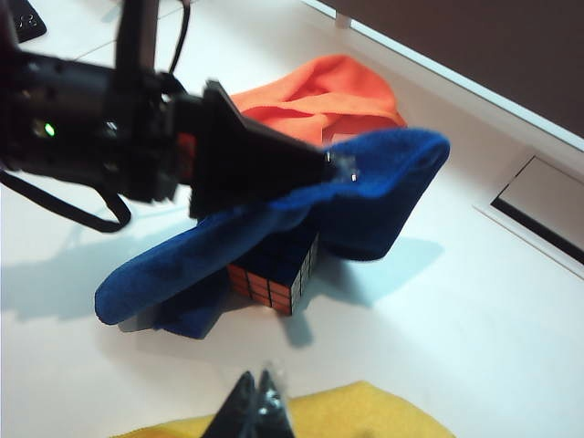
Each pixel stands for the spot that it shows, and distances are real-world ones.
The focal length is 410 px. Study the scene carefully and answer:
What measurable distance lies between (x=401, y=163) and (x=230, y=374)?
0.215 metres

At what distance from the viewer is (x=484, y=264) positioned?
0.386 metres

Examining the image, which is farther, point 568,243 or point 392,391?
point 568,243

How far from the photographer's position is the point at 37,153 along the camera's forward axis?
0.184 m

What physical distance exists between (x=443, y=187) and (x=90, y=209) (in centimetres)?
36.2

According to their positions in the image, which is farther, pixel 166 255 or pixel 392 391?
pixel 392 391

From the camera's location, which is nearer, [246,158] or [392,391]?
[246,158]

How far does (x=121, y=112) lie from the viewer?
6.98 inches

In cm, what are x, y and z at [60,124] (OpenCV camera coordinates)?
(-10.1, -4.0, 17.9)

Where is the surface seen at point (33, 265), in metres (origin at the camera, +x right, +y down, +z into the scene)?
(-0.243, 0.044, 0.384)

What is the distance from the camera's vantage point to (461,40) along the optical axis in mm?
477

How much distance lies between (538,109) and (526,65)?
5.2cm

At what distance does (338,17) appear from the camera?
1.949ft

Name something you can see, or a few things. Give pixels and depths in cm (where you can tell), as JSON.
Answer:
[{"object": "rag", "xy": [383, 196]}, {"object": "cube", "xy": [274, 278], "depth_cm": 31.4}]

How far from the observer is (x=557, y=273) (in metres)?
0.380

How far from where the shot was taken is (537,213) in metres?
0.417

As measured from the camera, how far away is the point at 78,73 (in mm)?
182

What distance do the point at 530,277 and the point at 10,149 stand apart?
1.308 feet
